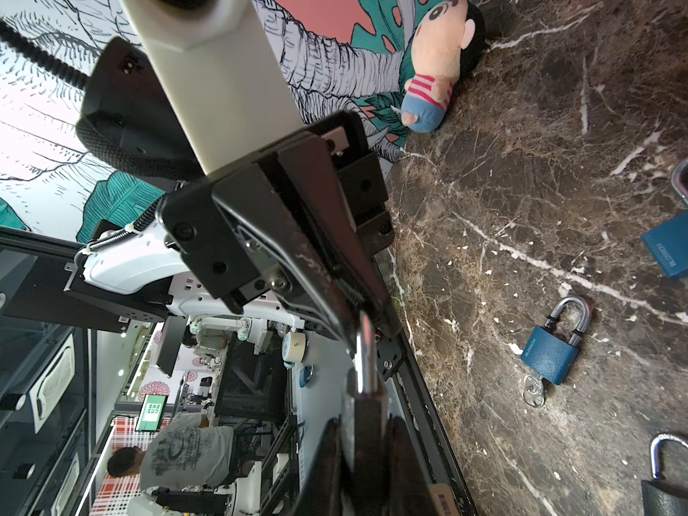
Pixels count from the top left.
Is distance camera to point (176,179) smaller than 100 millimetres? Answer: Nope
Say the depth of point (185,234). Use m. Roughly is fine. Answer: Approx. 0.12 metres
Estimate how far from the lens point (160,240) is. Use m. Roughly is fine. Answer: Approx. 0.28 metres
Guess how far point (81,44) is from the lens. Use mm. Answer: Approx. 511 millimetres
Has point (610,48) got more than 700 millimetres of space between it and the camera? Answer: Nope
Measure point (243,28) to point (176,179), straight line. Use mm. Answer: Approx. 113 millimetres
